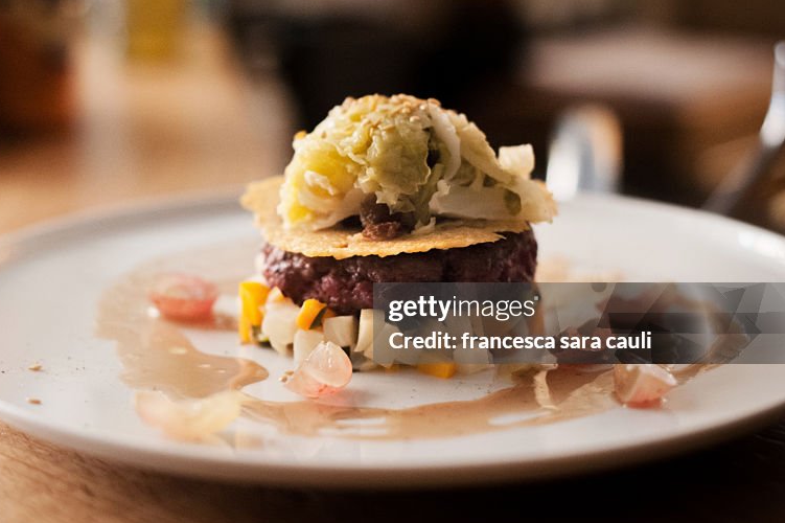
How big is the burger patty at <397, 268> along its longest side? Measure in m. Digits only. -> 0.067
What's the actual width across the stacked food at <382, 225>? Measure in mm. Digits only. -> 86
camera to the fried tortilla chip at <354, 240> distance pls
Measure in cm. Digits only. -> 42.1
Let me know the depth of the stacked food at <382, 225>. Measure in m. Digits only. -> 0.420
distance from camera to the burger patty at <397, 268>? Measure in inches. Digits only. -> 16.2
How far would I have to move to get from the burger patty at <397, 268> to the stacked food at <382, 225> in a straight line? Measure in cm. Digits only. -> 1.4
